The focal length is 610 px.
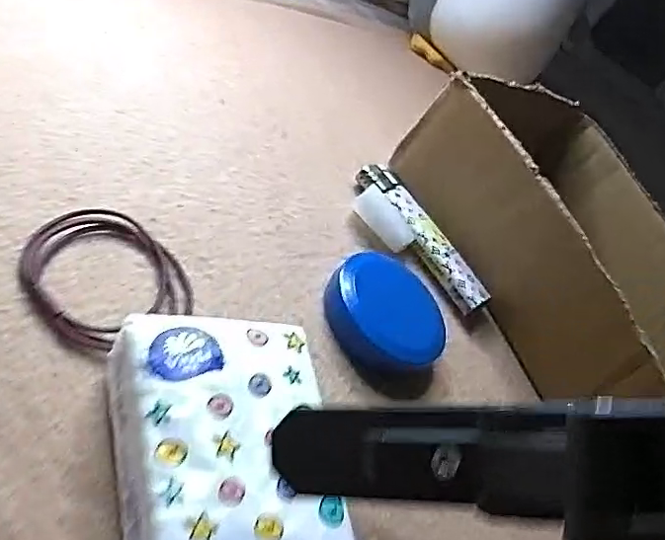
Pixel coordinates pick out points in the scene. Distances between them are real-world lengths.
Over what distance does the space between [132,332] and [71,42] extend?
0.600 ft

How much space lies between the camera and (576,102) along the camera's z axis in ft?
2.443

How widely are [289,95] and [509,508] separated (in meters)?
0.262

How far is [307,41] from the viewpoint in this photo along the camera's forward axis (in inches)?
14.95

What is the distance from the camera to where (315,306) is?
227 mm

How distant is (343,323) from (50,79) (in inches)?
6.27

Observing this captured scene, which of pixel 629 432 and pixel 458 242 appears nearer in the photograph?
pixel 629 432

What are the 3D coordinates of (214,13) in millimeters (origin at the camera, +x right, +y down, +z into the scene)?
(-61, -160, 346)

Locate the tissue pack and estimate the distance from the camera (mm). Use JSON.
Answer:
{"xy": [222, 465], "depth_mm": 136}

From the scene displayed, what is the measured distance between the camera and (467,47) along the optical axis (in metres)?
0.461

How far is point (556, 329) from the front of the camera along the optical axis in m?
0.264

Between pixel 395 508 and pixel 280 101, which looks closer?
pixel 395 508

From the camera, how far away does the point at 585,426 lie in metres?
0.080

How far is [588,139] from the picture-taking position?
400 mm

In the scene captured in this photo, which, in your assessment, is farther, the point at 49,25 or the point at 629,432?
the point at 49,25

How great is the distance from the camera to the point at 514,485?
98 mm

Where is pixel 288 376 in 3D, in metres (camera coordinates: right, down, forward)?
(-0.012, 0.029, 0.162)

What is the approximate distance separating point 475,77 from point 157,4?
0.580 ft
